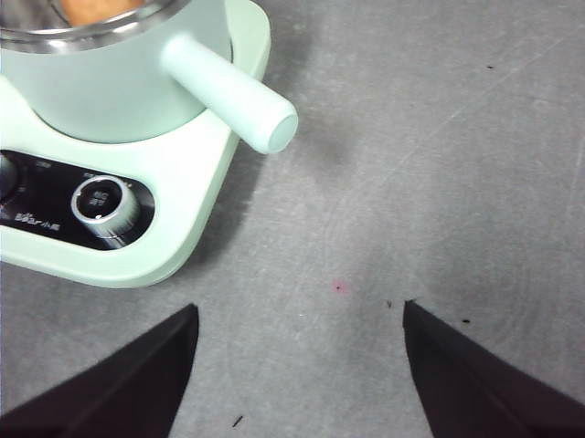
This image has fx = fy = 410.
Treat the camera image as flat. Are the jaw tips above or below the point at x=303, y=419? above
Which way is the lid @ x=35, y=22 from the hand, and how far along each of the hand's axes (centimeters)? 17.9 left, 9.5 up, 20.3 forward
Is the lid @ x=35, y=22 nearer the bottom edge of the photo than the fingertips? no
